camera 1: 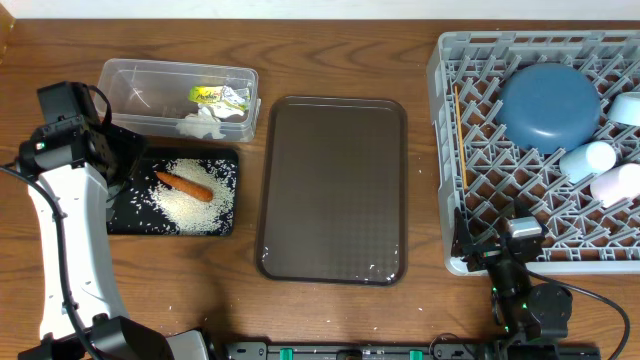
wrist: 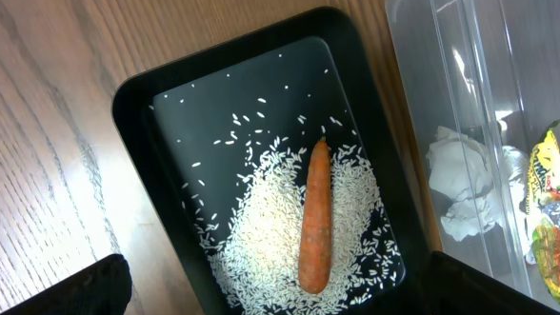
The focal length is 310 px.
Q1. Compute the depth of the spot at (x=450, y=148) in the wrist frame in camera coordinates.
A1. Approx. 270 mm

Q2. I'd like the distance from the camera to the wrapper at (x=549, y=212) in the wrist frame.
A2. Approx. 268 mm

